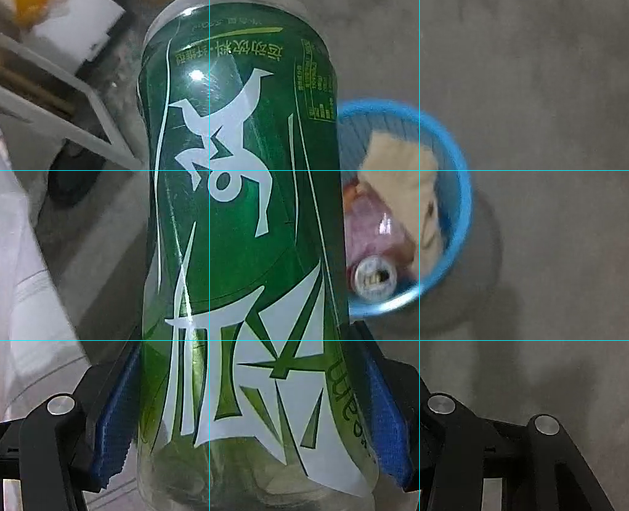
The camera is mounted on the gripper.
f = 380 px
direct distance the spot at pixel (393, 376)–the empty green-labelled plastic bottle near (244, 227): 5 cm.
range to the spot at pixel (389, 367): 9 cm.
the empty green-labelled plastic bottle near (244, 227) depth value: 9 cm.
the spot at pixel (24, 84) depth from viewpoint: 98 cm.
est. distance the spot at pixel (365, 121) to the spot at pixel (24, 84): 129 cm.
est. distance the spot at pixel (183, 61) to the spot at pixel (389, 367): 10 cm.
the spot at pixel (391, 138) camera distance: 45 cm.
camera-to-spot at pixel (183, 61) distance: 9 cm.
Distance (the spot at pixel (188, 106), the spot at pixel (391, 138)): 40 cm.
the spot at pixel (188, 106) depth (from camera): 9 cm.
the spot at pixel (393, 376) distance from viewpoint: 9 cm.
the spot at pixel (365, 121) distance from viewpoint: 46 cm.
